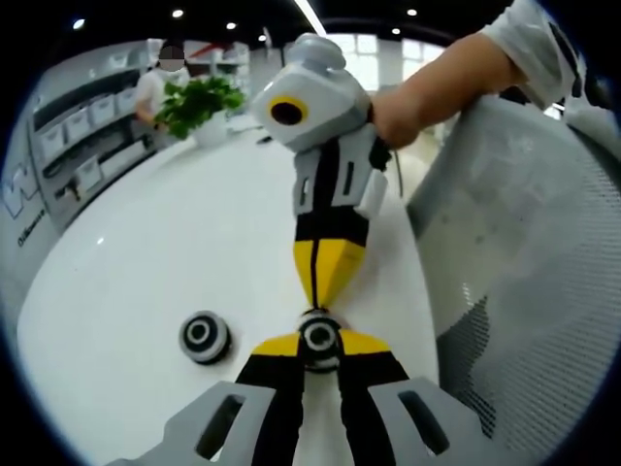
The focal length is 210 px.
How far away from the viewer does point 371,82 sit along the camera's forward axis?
340.8cm

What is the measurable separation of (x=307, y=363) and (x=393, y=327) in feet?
0.23

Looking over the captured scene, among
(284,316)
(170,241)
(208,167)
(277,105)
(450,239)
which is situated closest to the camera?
(277,105)

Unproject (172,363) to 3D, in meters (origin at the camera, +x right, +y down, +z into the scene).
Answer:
(-0.116, 0.103, 0.114)

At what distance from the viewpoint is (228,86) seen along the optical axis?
55.1cm

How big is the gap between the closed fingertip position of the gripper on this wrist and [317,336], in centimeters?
1.0

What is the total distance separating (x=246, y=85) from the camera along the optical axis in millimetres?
3267

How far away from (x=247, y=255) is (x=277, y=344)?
13.1 cm

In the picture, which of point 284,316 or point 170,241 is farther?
point 170,241

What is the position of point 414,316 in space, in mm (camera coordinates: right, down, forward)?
(80, 63, 142)

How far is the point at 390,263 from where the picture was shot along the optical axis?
18.6 centimetres

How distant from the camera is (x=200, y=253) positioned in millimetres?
212

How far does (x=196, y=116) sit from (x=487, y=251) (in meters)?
0.82

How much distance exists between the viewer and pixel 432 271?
203 mm

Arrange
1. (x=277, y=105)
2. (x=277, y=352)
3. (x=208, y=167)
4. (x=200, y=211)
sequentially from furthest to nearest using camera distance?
(x=208, y=167)
(x=200, y=211)
(x=277, y=105)
(x=277, y=352)

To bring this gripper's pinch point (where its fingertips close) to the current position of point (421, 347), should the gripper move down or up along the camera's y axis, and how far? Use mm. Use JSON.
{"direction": "down", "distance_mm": 22}

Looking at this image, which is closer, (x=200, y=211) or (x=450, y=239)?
(x=450, y=239)

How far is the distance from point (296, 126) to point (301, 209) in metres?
0.07

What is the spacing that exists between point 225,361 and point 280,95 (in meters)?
0.19

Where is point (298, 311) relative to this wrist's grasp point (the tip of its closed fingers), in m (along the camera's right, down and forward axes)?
(-0.016, 0.000, 0.040)

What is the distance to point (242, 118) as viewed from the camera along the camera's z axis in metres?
1.23

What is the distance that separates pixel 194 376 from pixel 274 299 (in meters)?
0.10

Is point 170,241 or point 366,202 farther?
point 170,241

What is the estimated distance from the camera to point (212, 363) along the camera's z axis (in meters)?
0.12

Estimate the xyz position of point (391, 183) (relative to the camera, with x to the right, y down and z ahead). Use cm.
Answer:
(12.6, -8.9, 31.2)

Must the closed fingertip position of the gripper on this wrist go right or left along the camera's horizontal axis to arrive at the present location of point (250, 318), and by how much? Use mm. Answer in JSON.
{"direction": "left", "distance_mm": 55}

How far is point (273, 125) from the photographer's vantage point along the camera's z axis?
13.6 cm
